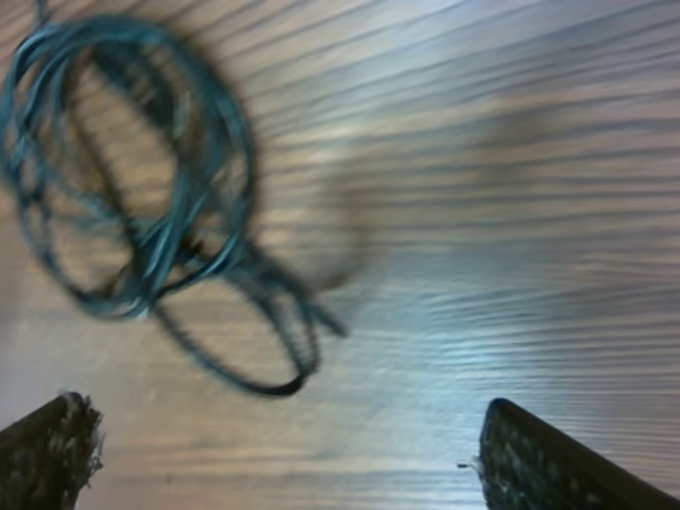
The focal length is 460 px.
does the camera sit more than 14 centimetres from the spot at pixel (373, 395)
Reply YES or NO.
YES
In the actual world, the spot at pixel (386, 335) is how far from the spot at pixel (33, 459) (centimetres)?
15.5
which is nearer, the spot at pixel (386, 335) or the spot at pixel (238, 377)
spot at pixel (386, 335)
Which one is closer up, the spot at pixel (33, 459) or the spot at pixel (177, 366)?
spot at pixel (33, 459)
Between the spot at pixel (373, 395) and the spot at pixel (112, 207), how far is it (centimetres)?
16.0
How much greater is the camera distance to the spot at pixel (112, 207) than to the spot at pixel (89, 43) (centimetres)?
3.2
